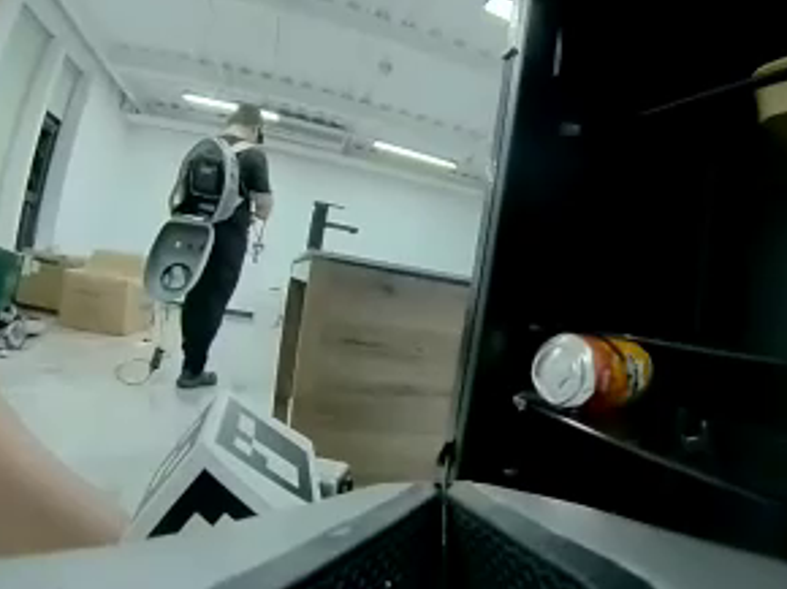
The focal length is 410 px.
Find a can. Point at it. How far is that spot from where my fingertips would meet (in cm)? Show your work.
Where the fingertips would meet: pixel (426, 476), depth: about 10.7 cm
Can: pixel (576, 373), depth: about 29.9 cm
Forward = object depth - fingertip depth = 29.9 - 10.7 = 19.2 cm
Right of the fingertips: about 10.2 cm
Down from the fingertips: about 1.4 cm
Total distance = sqrt(forward^2 + right^2 + down^2) = sqrt(19.2^2 + 10.2^2 + 1.4^2) = 21.8 cm
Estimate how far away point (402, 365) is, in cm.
105.7
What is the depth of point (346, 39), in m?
3.917
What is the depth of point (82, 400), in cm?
157.1
